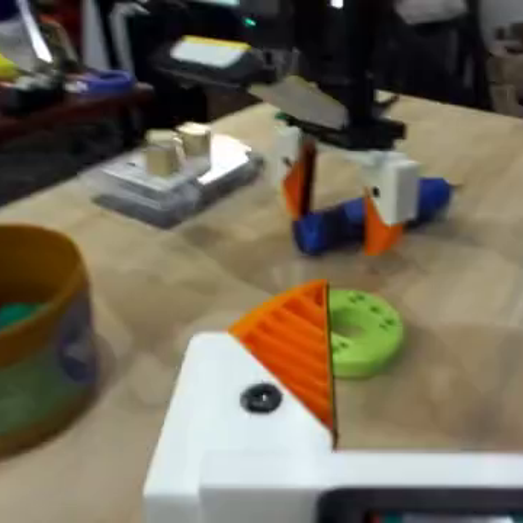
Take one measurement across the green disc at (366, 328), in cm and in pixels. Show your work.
True span ≈ 7.5 cm
Edge pixels: (366, 294), (366, 376)
Span in the image = 376 − 294 = 82 px
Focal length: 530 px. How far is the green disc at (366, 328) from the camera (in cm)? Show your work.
Depth = focal length × true span ÷ span in the image = 530 × 7.5 ÷ 82 = 48.5 cm
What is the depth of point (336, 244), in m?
0.600
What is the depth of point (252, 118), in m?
0.968
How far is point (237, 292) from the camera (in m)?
0.542
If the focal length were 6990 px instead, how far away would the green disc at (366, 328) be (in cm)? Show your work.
Depth = focal length × true span ÷ span in the image = 6990 × 7.5 ÷ 82 = 639.3 cm
